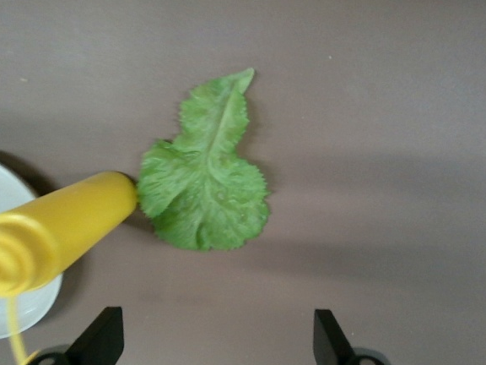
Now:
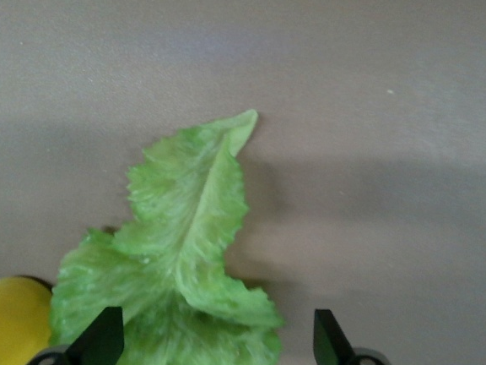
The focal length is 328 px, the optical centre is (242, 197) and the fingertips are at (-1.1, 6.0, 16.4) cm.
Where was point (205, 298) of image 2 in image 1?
[226, 173]
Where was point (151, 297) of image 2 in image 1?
[192, 179]
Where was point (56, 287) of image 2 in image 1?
[139, 170]
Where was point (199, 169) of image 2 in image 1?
[220, 103]
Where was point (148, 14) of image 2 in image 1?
[190, 11]
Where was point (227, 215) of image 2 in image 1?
[237, 126]
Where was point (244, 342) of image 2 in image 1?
[246, 208]
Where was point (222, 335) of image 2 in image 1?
[233, 202]
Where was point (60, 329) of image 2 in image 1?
[143, 192]
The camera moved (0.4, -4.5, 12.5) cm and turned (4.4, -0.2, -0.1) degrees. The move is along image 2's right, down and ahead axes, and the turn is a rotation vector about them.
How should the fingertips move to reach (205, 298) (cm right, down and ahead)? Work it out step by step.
In image 1: (226, 173)
Lens distortion: small
With the camera's turn undone = (226, 173) rotated by (-4.4, 0.2, 0.1) degrees = (227, 198)
Disparity in y = 198 - 298 = -100 px
Pixels from centre = 198 - 197 = 1 px
Depth = (focal length * move down - pixels from centre * move ahead) / disparity = (328 * (-4.5) - 1 * 12.5) / (-100) = (-1476 - 12.5) / (-100) = -1488.5 / (-100) = 14.9 cm
Right of the camera = (x - centre x) * depth / focal length = (205 - 242) * 14.9 / 328 = -1.7 cm
Down from the camera = (y - centre y) * depth / focal length = (298 - 197) * 14.9 / 328 = 4.6 cm
Offset = (right, down, depth) - fingertips = (-1.7, 4.6, 14.9) - (-1.1, 6.0, 16.4) = (-0.6, -1.4, -1.5) cm
Is that point where the fingertips would close? maybe
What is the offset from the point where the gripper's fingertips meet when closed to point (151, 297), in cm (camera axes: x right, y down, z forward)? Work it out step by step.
In image 1: (192, 179)
Lens distortion: small
With the camera's turn undone = (192, 179) rotated by (-4.4, 0.2, 0.1) degrees = (193, 204)
Disparity in y = 204 - 297 = -93 px
Pixels from centre = 204 - 197 = 7 px
Depth = (focal length * move down - pixels from centre * move ahead) / disparity = (328 * (-4.5) - 7 * 12.5) / (-93) = (-1476 - 87.5) / (-93) = -1563.5 / (-93) = 16.8 cm
Right of the camera = (x - centre x) * depth / focal length = (151 - 242) * 16.8 / 328 = -4.7 cm
Down from the camera = (y - centre y) * depth / focal length = (297 - 197) * 16.8 / 328 = 5.1 cm
Offset = (right, down, depth) - fingertips = (-4.7, 5.1, 16.8) - (-1.1, 6.0, 16.4) = (-3.6, -0.9, 0.4) cm
Is that point where the fingertips would close? maybe
